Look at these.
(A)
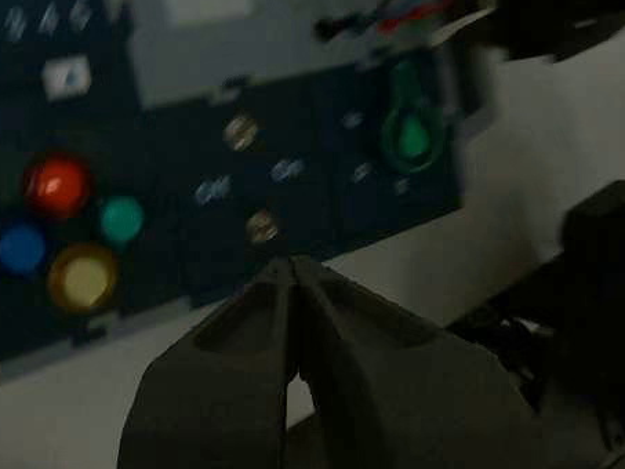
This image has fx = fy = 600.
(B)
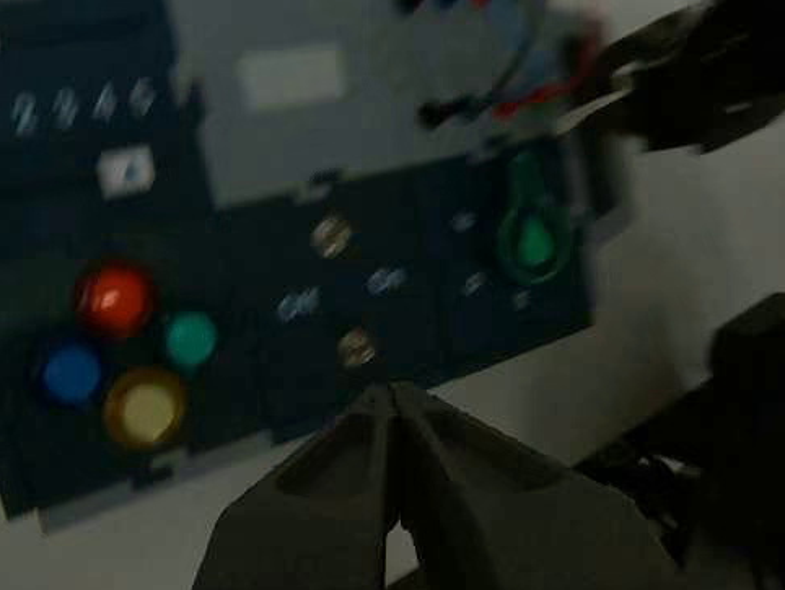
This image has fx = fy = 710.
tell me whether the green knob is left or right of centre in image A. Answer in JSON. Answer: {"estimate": "left"}
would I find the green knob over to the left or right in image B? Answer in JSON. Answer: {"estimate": "left"}
